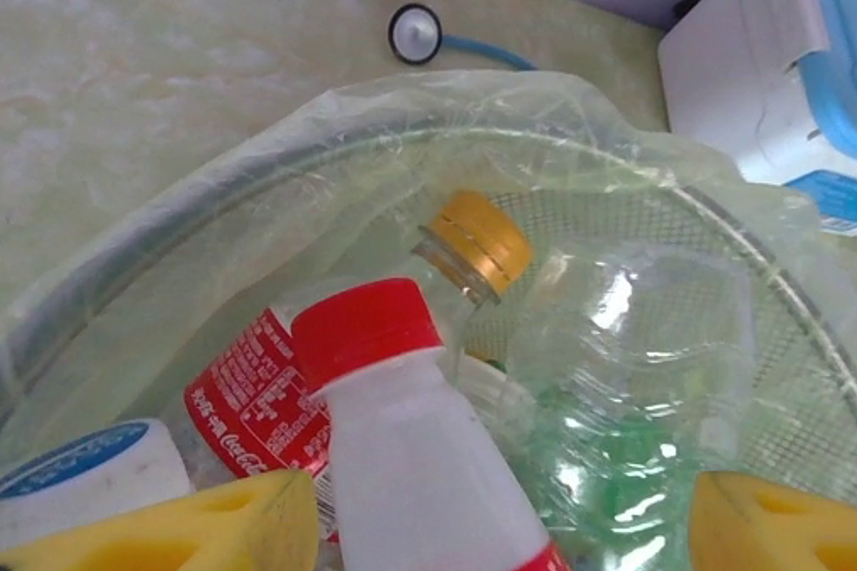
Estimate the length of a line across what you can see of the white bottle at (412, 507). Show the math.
True size ≈ 3.5 cm
Opposite edges: (341, 545), (502, 461)
Apparent size = sqrt((502 - 341)^2 + (545 - 461)^2) = 182 px
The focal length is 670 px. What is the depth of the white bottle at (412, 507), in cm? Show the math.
Distance from the camera = focal length * true size / apparent size = 670 * 3.5 / 182 = 12.9 cm
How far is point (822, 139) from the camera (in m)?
0.496
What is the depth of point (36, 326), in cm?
10.8
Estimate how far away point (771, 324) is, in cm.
21.6
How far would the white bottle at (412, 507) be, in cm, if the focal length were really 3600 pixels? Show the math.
Distance from the camera = focal length * true size / apparent size = 3600 * 3.5 / 182 = 69.2 cm
